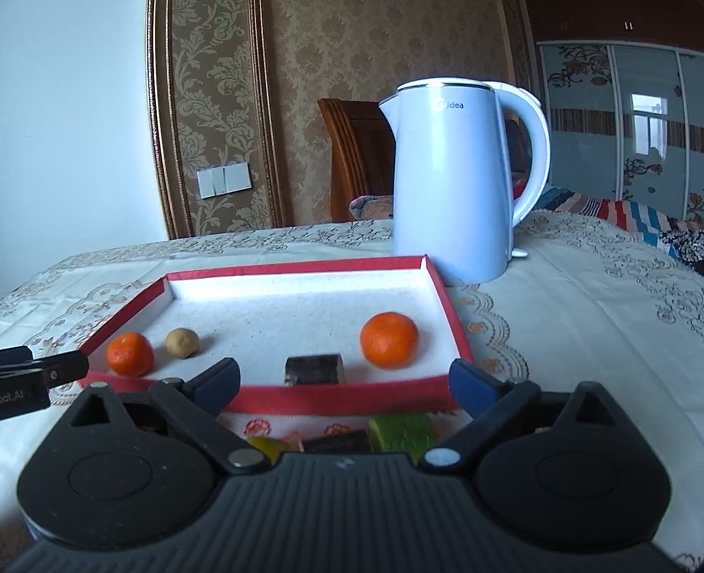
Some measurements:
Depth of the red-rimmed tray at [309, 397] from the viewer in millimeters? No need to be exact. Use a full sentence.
The camera is separated from the red-rimmed tray at [309, 397] by 188 mm.

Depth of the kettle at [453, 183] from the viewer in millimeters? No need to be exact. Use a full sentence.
The camera is separated from the kettle at [453, 183] by 336 mm.

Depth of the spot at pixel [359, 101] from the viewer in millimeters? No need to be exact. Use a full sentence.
The camera is separated from the spot at pixel [359, 101] by 1242 mm.

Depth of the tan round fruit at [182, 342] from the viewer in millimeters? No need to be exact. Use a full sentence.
The camera is separated from the tan round fruit at [182, 342] by 257 mm.

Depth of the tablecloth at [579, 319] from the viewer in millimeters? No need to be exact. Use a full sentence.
The camera is separated from the tablecloth at [579, 319] by 265 mm.

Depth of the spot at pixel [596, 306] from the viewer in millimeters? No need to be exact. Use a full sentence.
The camera is separated from the spot at pixel [596, 306] by 281 mm.

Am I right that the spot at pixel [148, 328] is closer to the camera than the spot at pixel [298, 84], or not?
Yes

